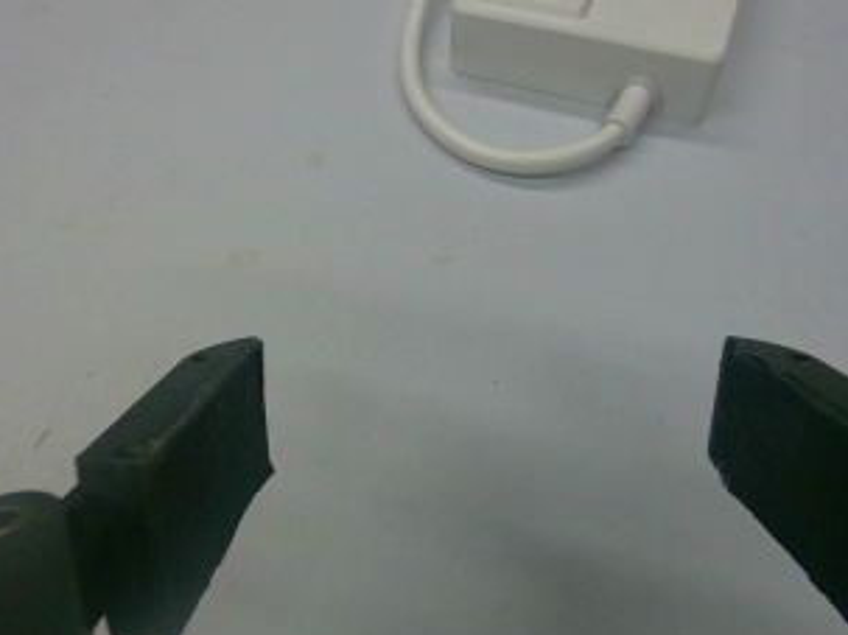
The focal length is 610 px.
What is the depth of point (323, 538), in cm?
13.9
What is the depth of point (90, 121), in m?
0.212
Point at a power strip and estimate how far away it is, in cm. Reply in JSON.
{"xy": [566, 48], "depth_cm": 18.9}
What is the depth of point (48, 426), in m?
0.155
